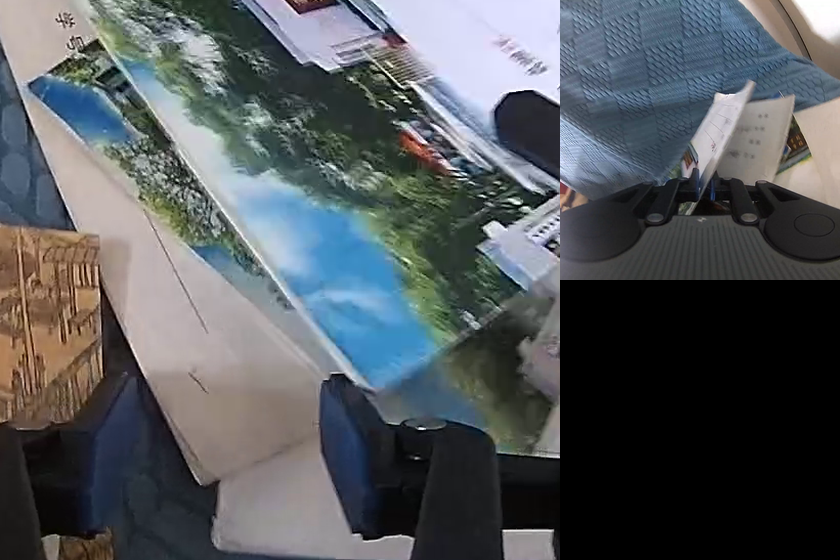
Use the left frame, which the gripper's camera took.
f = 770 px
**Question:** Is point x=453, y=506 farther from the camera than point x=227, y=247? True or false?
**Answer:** False.

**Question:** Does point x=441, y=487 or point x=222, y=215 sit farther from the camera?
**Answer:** Point x=222, y=215.

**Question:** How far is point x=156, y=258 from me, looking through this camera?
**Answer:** Roughly 187 mm.

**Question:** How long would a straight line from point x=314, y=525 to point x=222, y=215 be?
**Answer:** Roughly 82 mm.

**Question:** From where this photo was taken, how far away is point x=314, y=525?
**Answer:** Roughly 178 mm.

